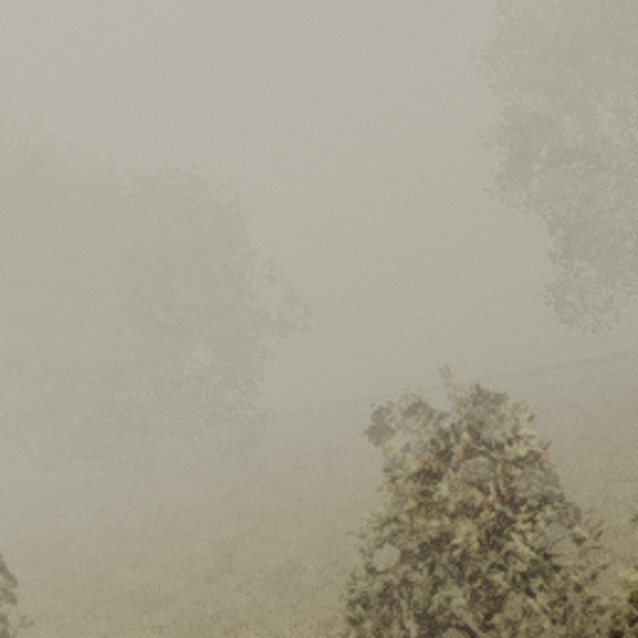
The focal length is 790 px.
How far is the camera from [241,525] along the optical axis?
69.1 ft

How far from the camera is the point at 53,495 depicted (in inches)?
1343

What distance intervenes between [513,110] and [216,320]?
14344 mm

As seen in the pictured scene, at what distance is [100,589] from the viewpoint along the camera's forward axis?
643 inches

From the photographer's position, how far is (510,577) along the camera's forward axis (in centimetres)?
796

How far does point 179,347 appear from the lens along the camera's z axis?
31.3 m

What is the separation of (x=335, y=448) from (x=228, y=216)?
11.4 m

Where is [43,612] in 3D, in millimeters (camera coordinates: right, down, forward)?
(-5304, 5919, 16724)

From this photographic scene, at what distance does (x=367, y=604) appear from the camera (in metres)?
9.14

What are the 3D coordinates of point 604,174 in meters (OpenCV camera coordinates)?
(9.61, -4.79, 25.42)

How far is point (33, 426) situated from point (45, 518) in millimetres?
7388

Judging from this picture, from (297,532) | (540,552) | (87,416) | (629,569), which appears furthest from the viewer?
(87,416)

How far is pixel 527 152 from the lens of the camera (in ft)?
80.8

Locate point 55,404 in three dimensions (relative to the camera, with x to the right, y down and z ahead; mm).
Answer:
(-9357, 3317, 31515)

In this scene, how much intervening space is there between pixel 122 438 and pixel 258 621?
17108 millimetres

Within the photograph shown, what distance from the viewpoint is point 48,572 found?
19.7 metres

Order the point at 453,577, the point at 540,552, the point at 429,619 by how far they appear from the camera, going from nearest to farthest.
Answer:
the point at 540,552 < the point at 453,577 < the point at 429,619

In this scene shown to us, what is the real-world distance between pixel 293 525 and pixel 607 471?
7541 mm

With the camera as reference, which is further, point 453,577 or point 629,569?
point 453,577

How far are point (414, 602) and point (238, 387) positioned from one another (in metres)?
21.8

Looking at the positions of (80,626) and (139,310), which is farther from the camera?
(139,310)

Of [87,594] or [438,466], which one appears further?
[87,594]
